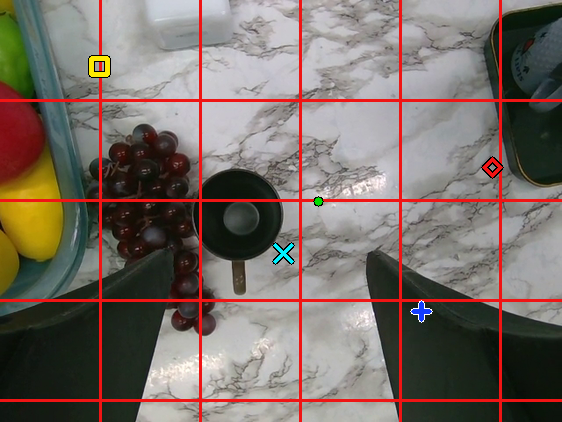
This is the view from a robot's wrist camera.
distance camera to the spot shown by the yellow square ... 330 mm
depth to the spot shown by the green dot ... 345 mm
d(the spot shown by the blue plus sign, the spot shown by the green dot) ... 257 mm
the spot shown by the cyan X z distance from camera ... 341 mm
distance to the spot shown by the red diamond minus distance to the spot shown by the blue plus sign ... 272 mm
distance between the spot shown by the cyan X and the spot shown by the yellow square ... 255 mm
